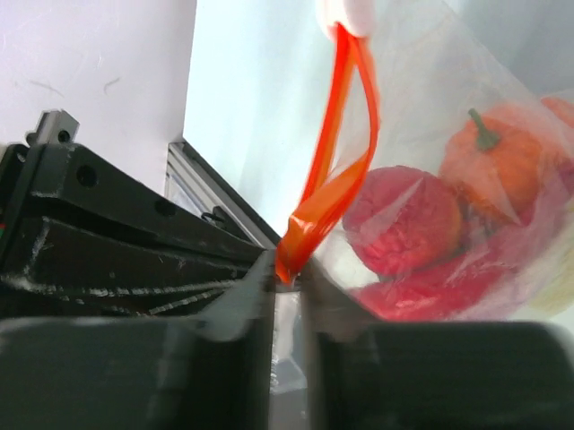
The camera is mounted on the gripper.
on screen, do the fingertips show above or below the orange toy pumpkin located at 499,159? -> Below.
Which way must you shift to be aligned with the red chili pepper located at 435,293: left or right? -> right
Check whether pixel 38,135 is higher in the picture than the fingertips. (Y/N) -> Y.
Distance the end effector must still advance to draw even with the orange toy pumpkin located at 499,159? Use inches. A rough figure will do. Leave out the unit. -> 4
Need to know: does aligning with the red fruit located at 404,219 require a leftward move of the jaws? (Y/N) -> N.
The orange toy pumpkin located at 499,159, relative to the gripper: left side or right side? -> right
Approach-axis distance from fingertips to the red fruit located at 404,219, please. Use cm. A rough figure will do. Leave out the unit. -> 5
